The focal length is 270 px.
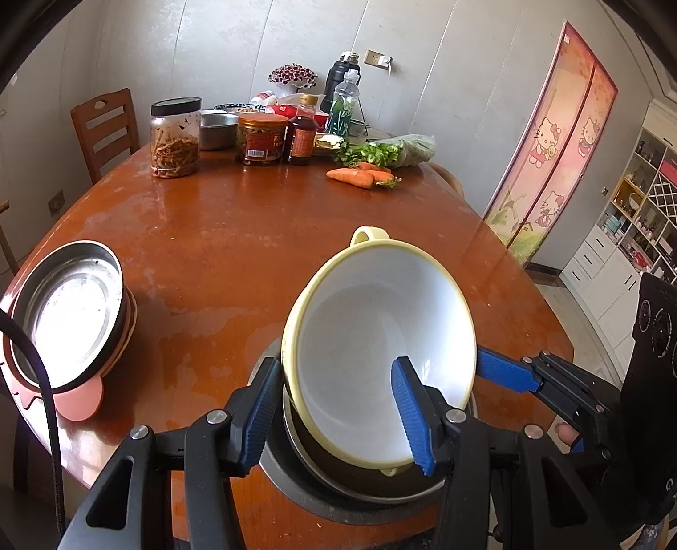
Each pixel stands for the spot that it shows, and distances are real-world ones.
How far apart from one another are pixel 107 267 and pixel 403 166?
2.406 feet

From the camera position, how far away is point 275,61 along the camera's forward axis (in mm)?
909

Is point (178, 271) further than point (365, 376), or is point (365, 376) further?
point (178, 271)

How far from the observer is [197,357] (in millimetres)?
193

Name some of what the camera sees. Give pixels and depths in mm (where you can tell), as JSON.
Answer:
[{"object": "steel pan", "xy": [364, 485], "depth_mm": 107}, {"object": "table", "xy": [261, 231], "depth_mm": 338}, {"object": "steel bowl", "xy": [72, 311]}, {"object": "cream bowl", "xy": [377, 359], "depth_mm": 155}, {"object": "pink plate", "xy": [81, 397]}]

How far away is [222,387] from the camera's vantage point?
181 millimetres

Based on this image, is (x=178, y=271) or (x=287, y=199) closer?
(x=178, y=271)

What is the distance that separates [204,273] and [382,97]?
126.0 cm

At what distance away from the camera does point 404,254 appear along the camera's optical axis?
0.488ft

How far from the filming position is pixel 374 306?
6.36 inches

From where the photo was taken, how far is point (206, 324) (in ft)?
0.72

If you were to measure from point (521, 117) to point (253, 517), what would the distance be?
197.1 cm

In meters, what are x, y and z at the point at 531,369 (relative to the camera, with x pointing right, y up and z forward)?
(0.118, -0.055, 0.129)

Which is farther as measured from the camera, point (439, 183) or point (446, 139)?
point (446, 139)

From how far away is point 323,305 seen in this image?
0.14 m

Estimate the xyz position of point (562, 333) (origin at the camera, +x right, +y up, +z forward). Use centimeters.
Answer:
(38.5, -9.3, 34.5)

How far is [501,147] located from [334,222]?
5.186 feet

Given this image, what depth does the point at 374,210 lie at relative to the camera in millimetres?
458
